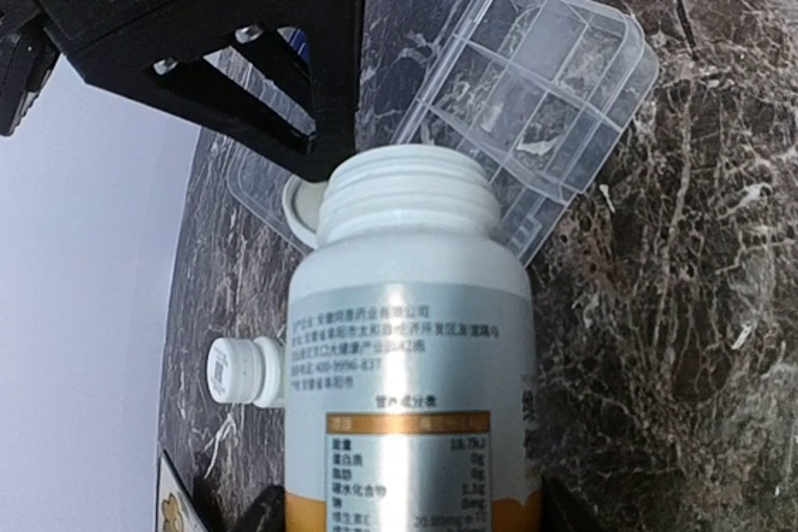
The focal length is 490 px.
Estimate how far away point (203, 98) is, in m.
0.11
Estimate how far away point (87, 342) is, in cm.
42.4
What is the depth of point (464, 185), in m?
0.09
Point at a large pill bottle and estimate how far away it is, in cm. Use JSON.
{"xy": [413, 481], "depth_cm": 6.4}
